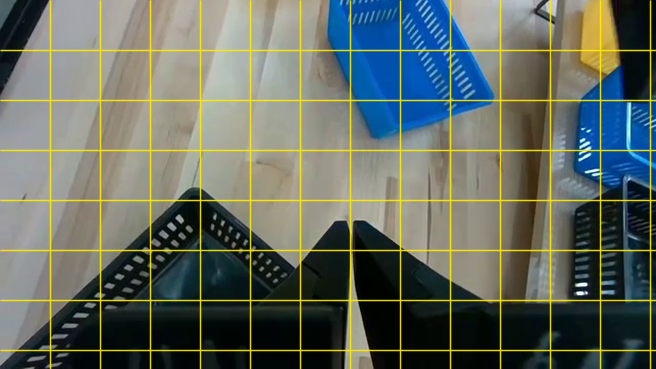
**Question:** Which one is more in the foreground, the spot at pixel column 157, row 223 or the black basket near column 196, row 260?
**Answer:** The spot at pixel column 157, row 223.

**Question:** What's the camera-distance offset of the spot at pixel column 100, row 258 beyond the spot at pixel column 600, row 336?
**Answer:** 7.7 inches.

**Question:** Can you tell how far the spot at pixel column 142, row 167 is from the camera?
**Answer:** 10.1 inches.

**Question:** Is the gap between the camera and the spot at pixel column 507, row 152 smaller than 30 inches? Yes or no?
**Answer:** Yes.

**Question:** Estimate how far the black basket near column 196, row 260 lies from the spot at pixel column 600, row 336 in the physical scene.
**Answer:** 9.8 inches.

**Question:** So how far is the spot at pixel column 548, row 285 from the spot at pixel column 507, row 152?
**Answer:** 5.7 inches.

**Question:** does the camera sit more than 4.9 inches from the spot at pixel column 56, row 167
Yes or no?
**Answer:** Yes.

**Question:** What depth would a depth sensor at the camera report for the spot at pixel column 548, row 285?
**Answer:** 10.4 inches.

